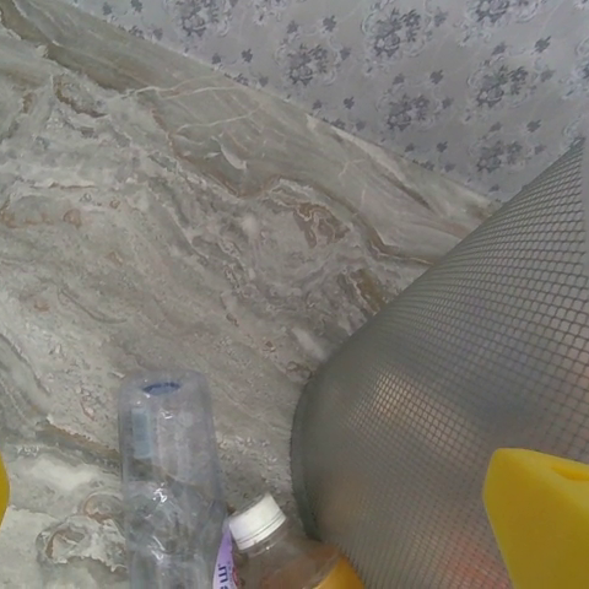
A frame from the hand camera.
Prompt: How far should the hand move laterally to line up with the white-capped bottle at (271, 545)? I need it in mm.
Response: 16 millimetres to the right

Prompt: What's the camera's distance to the white-capped bottle at (271, 545)? I need it in mm.
Response: around 256 millimetres

Prompt: wrist cam: the white-capped bottle at (271, 545) above or below the jaws' center line, how far
I need it in mm.
Response: 159 millimetres down

